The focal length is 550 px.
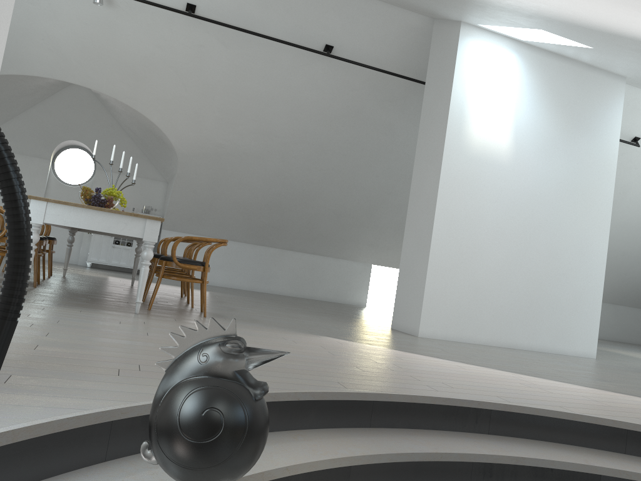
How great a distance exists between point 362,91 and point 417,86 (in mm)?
827

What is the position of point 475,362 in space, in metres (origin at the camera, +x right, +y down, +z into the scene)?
(1.32, 1.19, 4.74)

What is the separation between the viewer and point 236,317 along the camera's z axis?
5460 millimetres

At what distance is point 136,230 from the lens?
4.49m

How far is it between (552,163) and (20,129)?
8855mm

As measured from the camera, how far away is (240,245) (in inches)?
429

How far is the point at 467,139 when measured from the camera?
265 inches

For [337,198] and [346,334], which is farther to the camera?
[337,198]

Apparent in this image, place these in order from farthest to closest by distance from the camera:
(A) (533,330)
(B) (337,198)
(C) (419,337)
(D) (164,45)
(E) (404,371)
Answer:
(B) (337,198)
(D) (164,45)
(A) (533,330)
(C) (419,337)
(E) (404,371)

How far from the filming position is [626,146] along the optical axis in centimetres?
962

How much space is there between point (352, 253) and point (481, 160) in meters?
5.06

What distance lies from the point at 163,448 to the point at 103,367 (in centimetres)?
113

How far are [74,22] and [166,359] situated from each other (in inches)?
231

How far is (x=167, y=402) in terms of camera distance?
4.83 ft

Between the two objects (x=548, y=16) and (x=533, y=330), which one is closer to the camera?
(x=548, y=16)

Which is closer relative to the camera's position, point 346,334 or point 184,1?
point 346,334

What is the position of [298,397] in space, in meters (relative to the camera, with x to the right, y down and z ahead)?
(-0.10, 0.80, 2.55)

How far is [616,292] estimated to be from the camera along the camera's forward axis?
13523mm

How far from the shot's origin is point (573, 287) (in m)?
7.18

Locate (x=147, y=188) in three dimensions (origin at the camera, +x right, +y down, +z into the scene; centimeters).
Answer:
(-345, -70, 1105)

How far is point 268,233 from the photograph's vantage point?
35.3ft

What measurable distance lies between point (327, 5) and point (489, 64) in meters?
2.19

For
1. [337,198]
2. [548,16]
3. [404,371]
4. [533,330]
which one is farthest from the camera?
[337,198]
